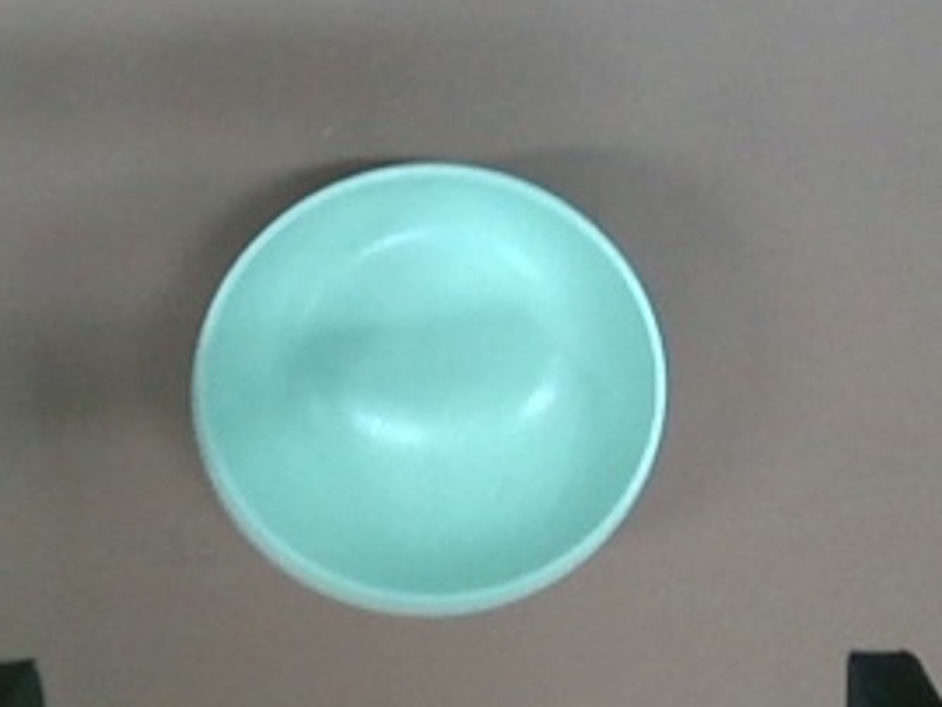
Can you estimate how wide the green bowl actually is?
(A) 5 inches
(B) 3 inches
-> (A) 5 inches
